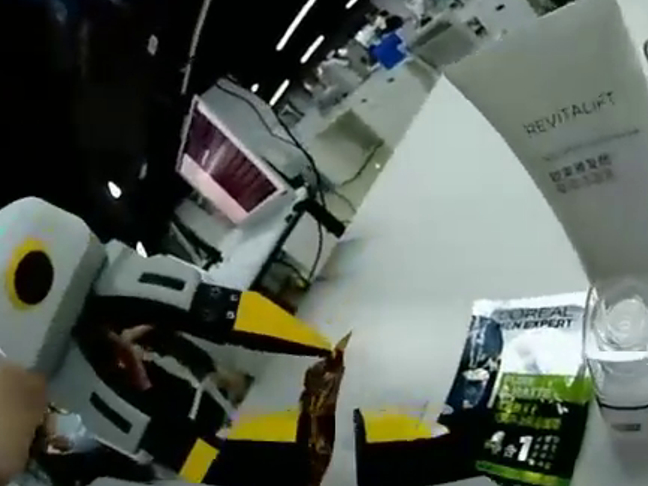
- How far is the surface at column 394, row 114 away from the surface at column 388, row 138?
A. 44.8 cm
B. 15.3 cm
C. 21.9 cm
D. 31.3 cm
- D. 31.3 cm
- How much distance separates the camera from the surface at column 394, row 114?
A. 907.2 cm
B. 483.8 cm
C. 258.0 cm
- C. 258.0 cm
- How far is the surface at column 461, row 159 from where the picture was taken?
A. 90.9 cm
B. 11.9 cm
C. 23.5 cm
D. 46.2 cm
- D. 46.2 cm
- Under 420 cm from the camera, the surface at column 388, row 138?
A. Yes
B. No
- A. Yes
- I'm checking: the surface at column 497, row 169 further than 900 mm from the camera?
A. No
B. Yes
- A. No
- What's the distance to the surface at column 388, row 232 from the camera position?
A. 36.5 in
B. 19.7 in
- B. 19.7 in
